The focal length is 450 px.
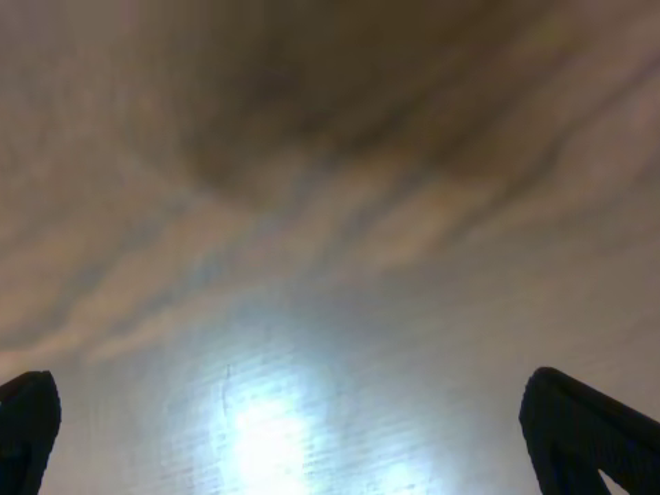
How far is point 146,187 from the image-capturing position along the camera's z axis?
0.161m

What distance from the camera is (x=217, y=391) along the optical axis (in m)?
0.171

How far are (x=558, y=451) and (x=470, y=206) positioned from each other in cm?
8.7

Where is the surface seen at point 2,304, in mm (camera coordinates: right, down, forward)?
(-135, 24, 170)

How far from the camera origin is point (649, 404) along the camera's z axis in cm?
16.4

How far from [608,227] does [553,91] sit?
49 millimetres

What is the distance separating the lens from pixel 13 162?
0.532 ft

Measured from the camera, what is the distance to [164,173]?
160mm

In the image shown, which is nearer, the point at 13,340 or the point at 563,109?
the point at 563,109

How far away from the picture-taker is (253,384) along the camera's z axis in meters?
0.170

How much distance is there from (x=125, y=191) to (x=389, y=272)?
0.336ft

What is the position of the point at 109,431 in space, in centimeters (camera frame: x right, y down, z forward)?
(-9.1, 7.6, 17.5)

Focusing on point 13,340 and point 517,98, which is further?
point 13,340

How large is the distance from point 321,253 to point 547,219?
0.077 m

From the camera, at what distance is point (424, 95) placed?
0.501 feet

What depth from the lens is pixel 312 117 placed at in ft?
0.509

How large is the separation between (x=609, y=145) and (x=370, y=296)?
92 mm

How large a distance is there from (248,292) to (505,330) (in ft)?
0.304

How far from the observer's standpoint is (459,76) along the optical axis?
152 mm

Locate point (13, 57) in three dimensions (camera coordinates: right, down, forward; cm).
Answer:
(-12.0, -7.2, 15.7)
